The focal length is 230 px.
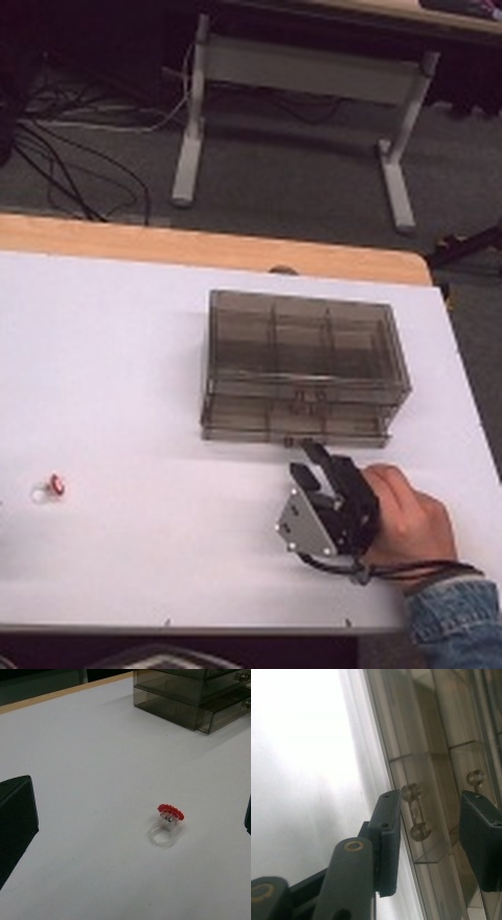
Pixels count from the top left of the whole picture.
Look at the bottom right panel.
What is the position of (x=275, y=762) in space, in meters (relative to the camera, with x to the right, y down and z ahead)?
(-0.040, -0.013, 0.096)

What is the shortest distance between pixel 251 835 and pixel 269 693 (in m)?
0.058

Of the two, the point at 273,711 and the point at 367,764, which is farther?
the point at 367,764

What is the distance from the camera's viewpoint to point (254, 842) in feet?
0.279

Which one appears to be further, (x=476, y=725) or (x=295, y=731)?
(x=476, y=725)

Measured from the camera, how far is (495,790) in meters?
0.131

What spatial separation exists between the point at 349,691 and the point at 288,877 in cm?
10.6

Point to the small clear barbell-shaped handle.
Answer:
[417, 812]

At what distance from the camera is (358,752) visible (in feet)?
0.445

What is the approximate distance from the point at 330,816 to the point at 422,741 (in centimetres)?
7.0

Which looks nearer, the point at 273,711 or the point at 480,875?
the point at 480,875

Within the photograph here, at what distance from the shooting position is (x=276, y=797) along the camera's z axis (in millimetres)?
94

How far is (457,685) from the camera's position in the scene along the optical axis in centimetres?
14.0

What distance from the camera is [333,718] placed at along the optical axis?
0.124m

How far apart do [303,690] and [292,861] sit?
7.8cm

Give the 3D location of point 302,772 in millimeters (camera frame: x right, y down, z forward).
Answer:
(-32, -9, 105)

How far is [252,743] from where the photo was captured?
90mm

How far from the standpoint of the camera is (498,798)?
128 mm
